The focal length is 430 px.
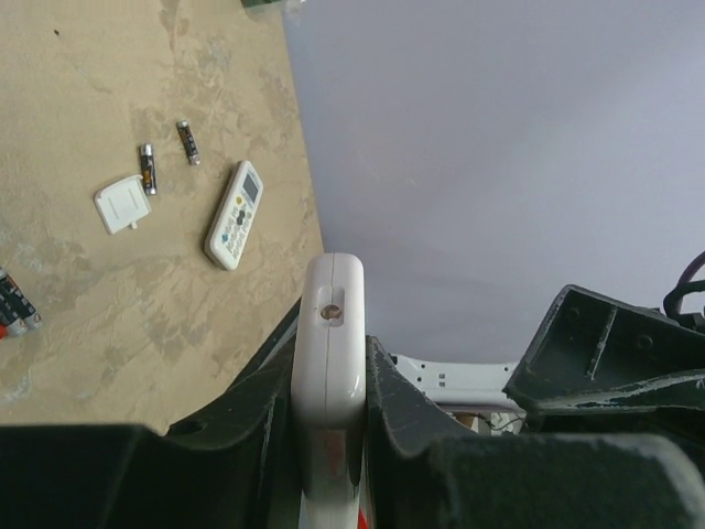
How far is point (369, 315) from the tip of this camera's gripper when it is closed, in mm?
725

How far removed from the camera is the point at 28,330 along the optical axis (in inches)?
10.49

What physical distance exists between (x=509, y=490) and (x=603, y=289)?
831 mm

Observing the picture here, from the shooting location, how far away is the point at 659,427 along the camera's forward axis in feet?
0.608

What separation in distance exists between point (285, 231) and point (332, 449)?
0.563 m

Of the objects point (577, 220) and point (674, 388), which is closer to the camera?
point (674, 388)

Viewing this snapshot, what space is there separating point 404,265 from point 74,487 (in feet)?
2.591

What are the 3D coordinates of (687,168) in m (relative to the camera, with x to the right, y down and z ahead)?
(0.500, -0.152, 0.646)

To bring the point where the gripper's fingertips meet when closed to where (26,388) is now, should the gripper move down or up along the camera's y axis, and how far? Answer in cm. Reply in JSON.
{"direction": "down", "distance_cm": 5.1}

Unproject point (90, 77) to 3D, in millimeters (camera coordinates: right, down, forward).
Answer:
(-203, -144, 320)

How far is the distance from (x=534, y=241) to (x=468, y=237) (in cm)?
11.2

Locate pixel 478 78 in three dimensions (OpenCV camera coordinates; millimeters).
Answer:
(186, -296, 667)

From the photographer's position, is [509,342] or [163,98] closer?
[163,98]

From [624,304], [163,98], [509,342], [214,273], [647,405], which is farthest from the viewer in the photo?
[509,342]

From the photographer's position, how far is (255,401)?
0.277ft

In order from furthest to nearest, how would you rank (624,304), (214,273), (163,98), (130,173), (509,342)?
(509,342), (214,273), (163,98), (130,173), (624,304)

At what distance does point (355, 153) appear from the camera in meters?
0.754

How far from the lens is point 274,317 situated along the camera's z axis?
0.594 m

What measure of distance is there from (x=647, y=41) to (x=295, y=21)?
0.526 m

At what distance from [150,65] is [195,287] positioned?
0.683ft

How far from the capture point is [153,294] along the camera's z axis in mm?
374

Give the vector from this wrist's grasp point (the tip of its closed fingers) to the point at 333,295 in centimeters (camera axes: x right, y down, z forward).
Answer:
(0.1, -1.7, -3.7)

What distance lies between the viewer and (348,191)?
783 mm

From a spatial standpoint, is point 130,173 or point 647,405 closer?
point 647,405

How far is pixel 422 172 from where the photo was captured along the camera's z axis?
2.428 ft

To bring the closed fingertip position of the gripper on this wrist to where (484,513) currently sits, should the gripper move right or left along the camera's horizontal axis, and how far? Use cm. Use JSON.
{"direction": "right", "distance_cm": 1.7}

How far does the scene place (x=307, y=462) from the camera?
102 millimetres
